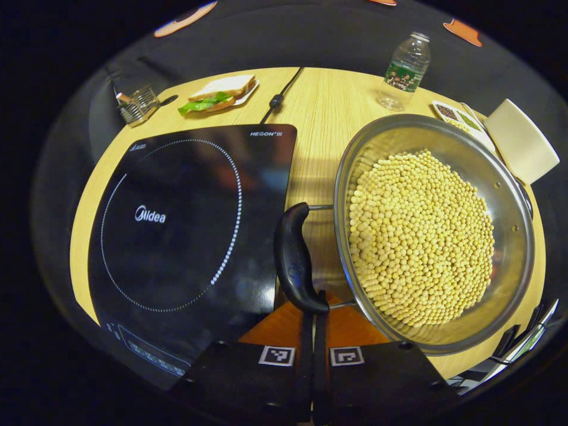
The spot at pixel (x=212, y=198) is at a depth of 15.3 centimetres.
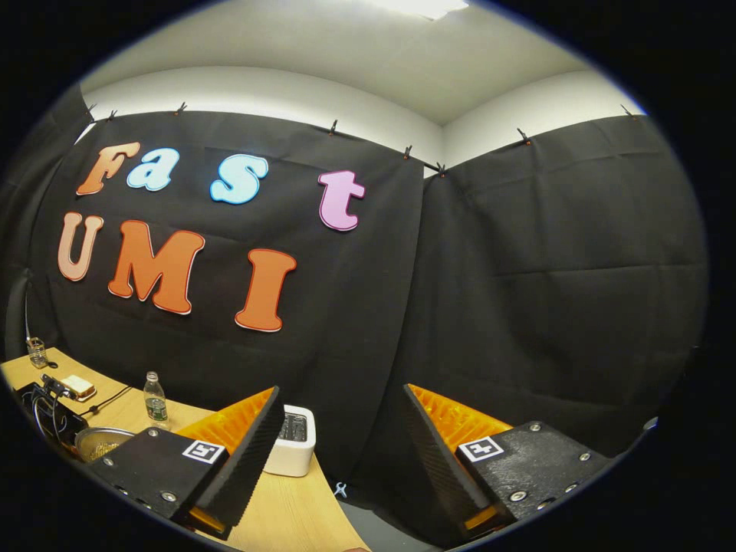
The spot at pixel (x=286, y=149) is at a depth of 67.5 centimetres.
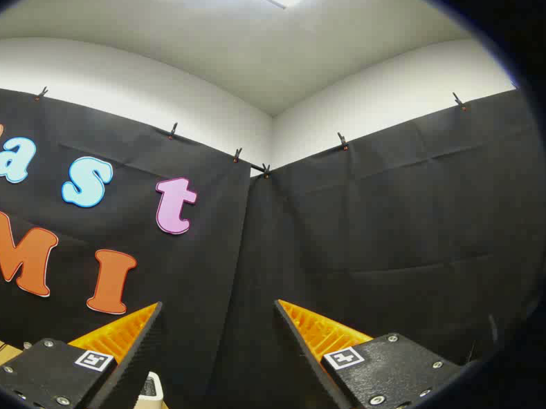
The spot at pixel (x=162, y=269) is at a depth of 68.0 centimetres.
